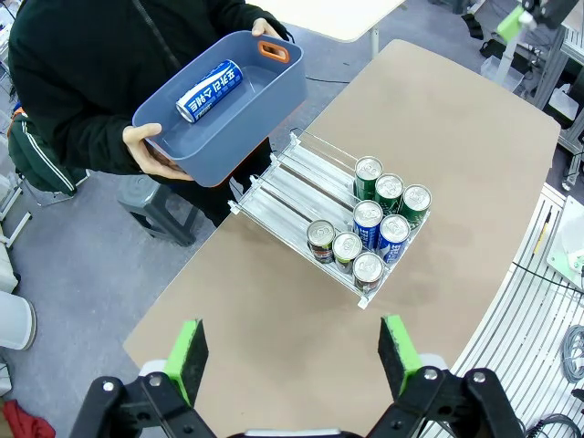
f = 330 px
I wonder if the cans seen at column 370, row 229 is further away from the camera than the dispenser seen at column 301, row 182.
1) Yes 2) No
2
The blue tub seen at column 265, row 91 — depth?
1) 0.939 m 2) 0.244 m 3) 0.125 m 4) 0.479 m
4
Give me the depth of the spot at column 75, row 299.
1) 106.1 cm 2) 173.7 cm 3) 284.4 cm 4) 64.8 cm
2
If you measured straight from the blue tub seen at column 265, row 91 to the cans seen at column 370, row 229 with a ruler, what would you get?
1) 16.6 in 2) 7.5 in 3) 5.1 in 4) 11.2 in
4
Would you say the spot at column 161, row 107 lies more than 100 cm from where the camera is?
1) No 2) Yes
1
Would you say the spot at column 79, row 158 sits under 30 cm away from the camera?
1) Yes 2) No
2
